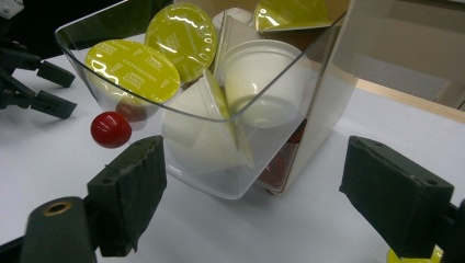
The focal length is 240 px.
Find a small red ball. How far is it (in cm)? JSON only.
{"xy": [110, 127], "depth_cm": 10.5}
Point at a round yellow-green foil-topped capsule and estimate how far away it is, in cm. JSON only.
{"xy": [181, 33], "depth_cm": 15.7}
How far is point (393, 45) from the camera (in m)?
1.38
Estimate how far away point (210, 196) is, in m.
0.22
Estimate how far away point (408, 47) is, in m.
1.34
